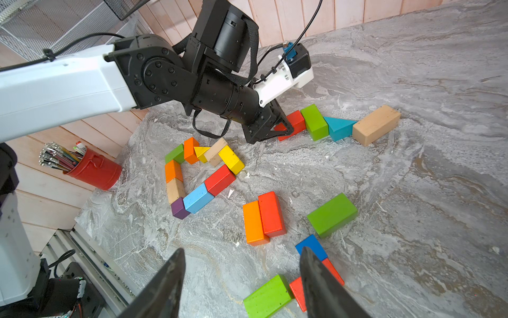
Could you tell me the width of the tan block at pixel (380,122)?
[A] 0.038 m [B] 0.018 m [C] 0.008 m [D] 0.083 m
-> A
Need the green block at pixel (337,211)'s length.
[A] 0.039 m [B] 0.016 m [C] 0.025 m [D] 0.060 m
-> D
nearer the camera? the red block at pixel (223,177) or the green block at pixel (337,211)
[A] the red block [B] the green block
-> B
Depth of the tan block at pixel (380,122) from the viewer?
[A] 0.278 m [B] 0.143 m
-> A
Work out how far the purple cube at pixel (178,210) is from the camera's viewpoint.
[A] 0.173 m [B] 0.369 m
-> B
